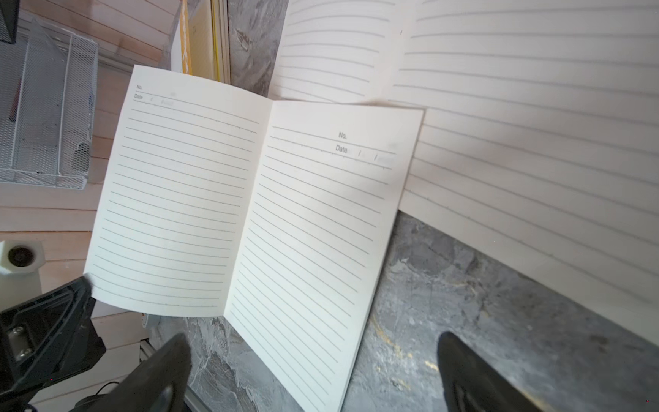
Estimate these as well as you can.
The spot at 375,178 is how far from the camera?
A. 355 millimetres
B. 163 millimetres
B
the depth at the spot at 560,242?
A. 247 millimetres
B. 103 millimetres
C. 383 millimetres
D. 159 millimetres
B
How far would I have to move to get from the spot at 375,178 to the spot at 560,242 in a straight line?
A. 90 millimetres
B. 172 millimetres
A
